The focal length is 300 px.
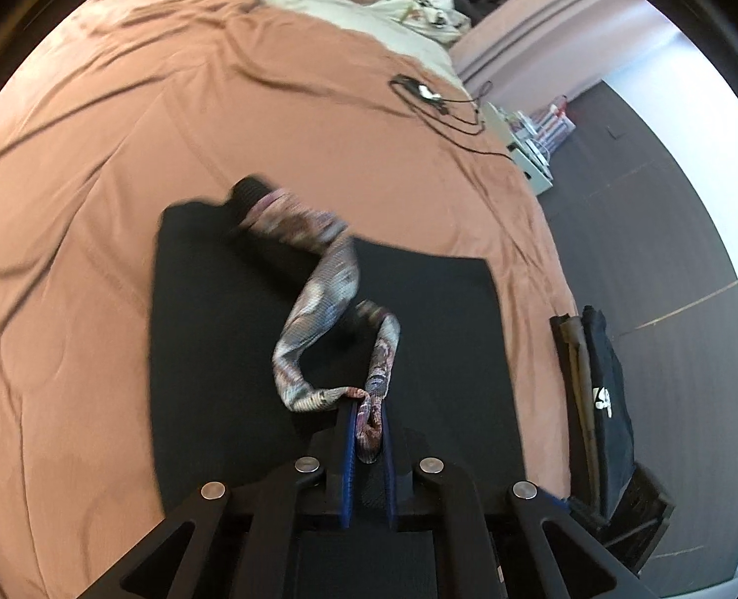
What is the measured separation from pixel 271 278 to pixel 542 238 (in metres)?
0.59

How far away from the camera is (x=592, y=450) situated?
330 mm

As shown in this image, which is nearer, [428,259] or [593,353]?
[428,259]

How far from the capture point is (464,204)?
1.392 feet

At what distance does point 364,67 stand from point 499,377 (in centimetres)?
54.3

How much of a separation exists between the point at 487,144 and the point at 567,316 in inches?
15.28

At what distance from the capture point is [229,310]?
0.530 ft

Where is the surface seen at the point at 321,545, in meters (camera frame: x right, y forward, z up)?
(-0.028, 0.131, -0.142)

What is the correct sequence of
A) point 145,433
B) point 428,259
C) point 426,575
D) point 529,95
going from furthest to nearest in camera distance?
1. point 529,95
2. point 428,259
3. point 426,575
4. point 145,433

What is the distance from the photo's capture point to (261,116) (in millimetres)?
271

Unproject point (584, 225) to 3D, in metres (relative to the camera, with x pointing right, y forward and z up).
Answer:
(1.093, 1.238, 0.403)

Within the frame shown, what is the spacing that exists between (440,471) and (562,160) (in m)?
1.84

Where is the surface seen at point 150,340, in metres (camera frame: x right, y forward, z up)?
(-0.118, 0.132, -0.020)

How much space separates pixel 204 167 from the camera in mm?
210

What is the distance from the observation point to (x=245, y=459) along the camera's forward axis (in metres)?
0.14

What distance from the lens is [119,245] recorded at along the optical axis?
0.15m

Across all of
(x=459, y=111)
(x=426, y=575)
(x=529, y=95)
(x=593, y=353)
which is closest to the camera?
(x=426, y=575)

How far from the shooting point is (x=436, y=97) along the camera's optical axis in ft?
1.60

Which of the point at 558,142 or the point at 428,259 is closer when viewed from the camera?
the point at 428,259

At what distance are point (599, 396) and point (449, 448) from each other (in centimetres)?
32.4

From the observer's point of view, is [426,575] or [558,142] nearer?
[426,575]

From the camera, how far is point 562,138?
1270 millimetres

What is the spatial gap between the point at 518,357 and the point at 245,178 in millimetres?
346
